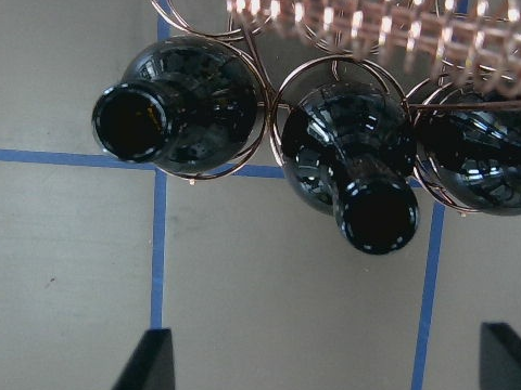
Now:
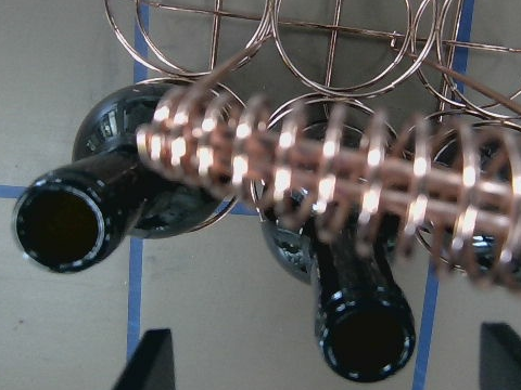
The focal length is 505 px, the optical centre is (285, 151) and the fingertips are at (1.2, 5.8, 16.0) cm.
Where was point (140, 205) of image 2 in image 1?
[180, 130]
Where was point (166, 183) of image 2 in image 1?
[201, 115]
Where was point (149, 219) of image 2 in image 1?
[183, 149]
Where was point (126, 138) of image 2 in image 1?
[165, 76]
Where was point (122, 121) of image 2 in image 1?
[159, 67]
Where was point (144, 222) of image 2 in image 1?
[179, 153]
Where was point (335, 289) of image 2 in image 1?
[349, 182]
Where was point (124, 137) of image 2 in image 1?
[163, 75]
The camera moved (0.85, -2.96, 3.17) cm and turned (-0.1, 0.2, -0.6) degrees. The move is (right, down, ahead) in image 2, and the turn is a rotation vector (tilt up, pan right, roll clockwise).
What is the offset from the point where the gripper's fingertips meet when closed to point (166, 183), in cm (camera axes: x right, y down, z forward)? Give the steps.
Match in image 1: (201, 115)
Lens distortion: small
Without the rotation = (201, 115) rotated by (0.1, -0.2, 0.6) degrees = (200, 113)
Shift in y = 113 − 183 = -70 px
Pixels from centre = 113 − 151 = -38 px
Depth = (focal length × move down − pixels from centre × move ahead) ÷ shift = (505 × (-2.96) − (-38) × 3.17) ÷ (-70) = (-1494.8 − (-120.46)) ÷ (-70) = -1374.34 ÷ (-70) = 19.6 cm
Right of the camera = (x − centre x) × depth ÷ focal length = (166 − 285) × 19.6 ÷ 505 = -4.6 cm
Down from the camera = (y − centre y) × depth ÷ focal length = (183 − 151) × 19.6 ÷ 505 = 1.2 cm
Offset = (right, down, depth) − fingertips = (-4.6, 1.2, 19.6) − (1.2, 5.8, 16.0) = (-5.8, -4.6, 3.6) cm
Between the fingers? no
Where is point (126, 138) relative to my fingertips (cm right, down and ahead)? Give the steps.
Match in image 1: (165, 76)
Lens distortion: small
Without the rotation = (165, 76) rotated by (0.1, -0.2, 0.6) degrees = (164, 74)
Shift in y = 74 − 138 = -64 px
Pixels from centre = 74 − 151 = -77 px
Depth = (focal length × move down − pixels from centre × move ahead) ÷ shift = (505 × (-2.96) − (-77) × 3.17) ÷ (-64) = (-1494.8 − (-244.09)) ÷ (-64) = -1250.71 ÷ (-64) = 19.5 cm
Right of the camera = (x − centre x) × depth ÷ focal length = (126 − 285) × 19.5 ÷ 505 = -6.1 cm
Down from the camera = (y − centre y) × depth ÷ focal length = (138 − 151) × 19.5 ÷ 505 = -0.5 cm
Offset = (right, down, depth) − fingertips = (-6.1, -0.5, 19.5) − (1.2, 5.8, 16.0) = (-7.3, -6.3, 3.5) cm
Between the fingers? no
